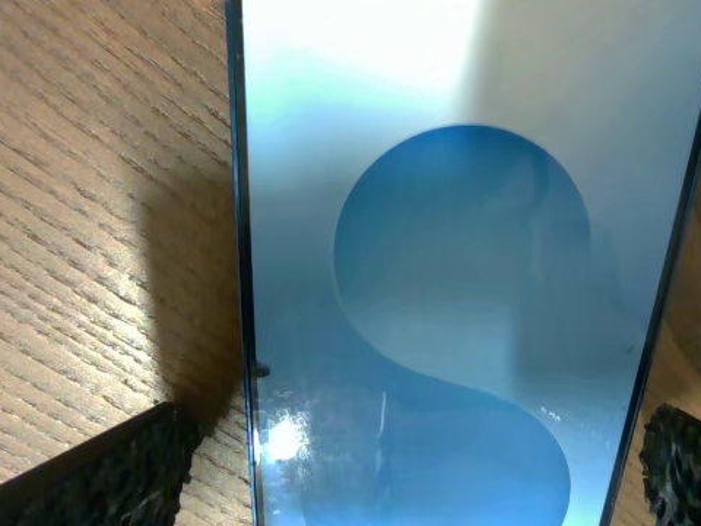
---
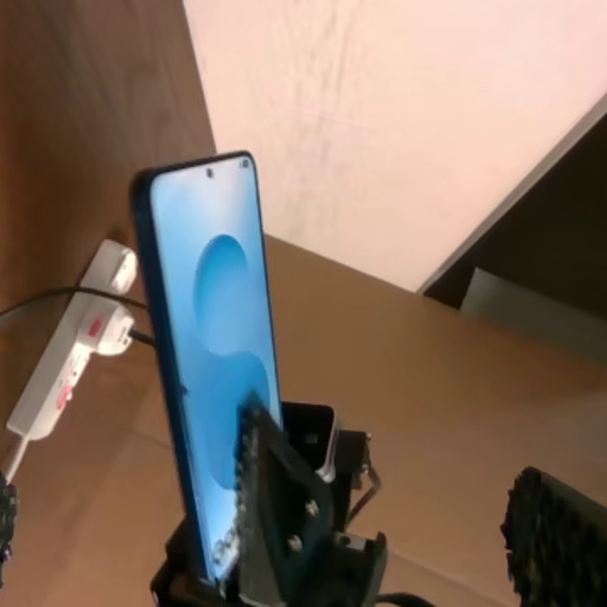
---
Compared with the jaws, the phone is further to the left in the image.
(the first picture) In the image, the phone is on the right.
